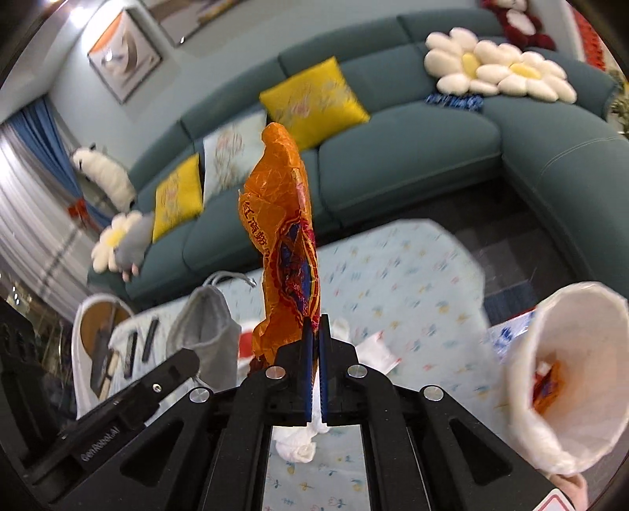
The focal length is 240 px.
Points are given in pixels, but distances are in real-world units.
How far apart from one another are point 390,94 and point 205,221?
1.078m

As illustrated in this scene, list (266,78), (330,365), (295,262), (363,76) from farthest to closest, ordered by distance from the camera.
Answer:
(266,78) > (363,76) > (295,262) > (330,365)

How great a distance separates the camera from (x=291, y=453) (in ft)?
0.785

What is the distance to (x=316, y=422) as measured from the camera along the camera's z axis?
0.282 metres

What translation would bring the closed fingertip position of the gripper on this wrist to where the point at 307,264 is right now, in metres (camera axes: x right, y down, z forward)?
(-0.005, -0.036, -0.010)

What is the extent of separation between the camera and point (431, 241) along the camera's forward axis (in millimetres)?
386

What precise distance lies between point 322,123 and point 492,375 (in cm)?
105.7

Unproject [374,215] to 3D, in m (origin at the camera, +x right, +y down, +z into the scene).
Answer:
(0.207, -0.175, 0.840)

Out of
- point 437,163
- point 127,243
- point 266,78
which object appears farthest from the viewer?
point 127,243

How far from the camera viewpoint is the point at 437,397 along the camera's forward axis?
2.47 inches

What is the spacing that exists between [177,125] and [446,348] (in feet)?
5.620

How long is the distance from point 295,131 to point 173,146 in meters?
0.900

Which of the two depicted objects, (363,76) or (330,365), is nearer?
(330,365)

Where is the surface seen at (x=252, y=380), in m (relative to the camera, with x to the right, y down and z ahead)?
(-0.022, 0.039, 0.074)

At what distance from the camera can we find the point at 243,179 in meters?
1.034

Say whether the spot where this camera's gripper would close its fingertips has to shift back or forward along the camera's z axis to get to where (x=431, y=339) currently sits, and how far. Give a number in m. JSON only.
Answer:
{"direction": "forward", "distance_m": 0.162}

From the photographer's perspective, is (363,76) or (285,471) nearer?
(285,471)

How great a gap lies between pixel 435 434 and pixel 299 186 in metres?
0.117

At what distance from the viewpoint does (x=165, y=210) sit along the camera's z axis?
3.921 ft

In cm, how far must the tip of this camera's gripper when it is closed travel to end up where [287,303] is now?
2.4

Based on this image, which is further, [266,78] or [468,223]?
[266,78]

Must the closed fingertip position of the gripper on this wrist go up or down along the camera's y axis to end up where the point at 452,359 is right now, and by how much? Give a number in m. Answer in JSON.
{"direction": "down", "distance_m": 0.085}

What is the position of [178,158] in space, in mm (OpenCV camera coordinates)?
(-902, -692, 1305)

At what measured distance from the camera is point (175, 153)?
130.0 centimetres

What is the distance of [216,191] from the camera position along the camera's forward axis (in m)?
1.106

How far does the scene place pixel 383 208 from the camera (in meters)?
0.805

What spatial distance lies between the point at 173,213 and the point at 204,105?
67.5 cm
